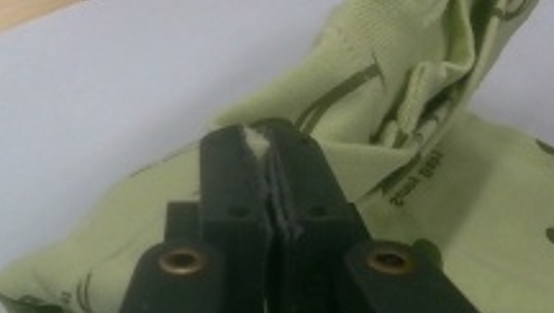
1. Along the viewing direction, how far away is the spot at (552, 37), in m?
0.418 m
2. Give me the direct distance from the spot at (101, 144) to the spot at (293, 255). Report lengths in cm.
20.2 cm
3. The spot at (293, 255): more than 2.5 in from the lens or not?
yes
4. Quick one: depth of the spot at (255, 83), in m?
0.317 m
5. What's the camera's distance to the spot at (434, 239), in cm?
25.1 cm
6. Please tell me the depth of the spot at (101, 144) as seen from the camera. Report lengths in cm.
26.0 cm
